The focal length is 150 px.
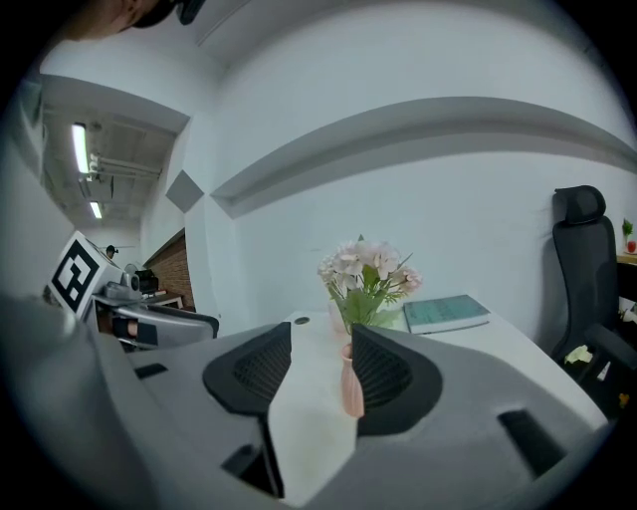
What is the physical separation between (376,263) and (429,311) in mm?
397

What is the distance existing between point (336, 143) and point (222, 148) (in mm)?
712

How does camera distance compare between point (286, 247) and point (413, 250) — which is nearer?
point (413, 250)

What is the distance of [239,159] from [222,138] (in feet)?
1.107

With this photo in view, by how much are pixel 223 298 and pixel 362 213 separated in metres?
0.889

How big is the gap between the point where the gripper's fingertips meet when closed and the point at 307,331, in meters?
0.464

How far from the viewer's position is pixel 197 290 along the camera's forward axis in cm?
85.7

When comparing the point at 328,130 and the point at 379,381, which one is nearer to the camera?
the point at 379,381

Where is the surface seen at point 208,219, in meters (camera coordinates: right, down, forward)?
(-0.670, -0.191, 0.777)

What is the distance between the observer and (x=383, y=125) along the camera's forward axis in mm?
462

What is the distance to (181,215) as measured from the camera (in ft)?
3.642

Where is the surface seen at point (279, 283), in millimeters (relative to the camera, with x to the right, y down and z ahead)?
(-214, 171, 773)

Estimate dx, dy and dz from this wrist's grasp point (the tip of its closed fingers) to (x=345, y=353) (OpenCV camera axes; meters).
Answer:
(0.046, 0.096, 0.087)

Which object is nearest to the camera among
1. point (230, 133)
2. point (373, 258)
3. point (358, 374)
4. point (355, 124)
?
point (358, 374)

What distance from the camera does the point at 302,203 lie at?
695 millimetres

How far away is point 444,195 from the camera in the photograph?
0.443 metres

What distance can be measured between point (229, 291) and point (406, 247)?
971 mm

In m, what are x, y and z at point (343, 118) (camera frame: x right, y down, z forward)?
(0.087, -0.475, 0.428)

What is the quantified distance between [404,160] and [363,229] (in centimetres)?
32.7

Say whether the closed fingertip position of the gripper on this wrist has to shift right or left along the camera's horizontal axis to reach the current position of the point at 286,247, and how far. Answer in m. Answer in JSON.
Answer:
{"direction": "left", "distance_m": 0.160}

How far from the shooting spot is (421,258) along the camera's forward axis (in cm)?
49.2

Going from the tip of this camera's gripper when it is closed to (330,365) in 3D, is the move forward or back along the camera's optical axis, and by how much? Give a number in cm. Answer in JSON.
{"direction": "forward", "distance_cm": 20.8}

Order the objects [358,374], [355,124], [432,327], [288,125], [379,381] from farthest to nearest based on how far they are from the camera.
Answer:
1. [288,125]
2. [355,124]
3. [432,327]
4. [358,374]
5. [379,381]

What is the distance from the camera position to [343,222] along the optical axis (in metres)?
0.614

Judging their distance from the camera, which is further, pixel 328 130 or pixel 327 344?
pixel 328 130

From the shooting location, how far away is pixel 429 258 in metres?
0.479

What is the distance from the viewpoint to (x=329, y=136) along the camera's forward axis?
0.526 m
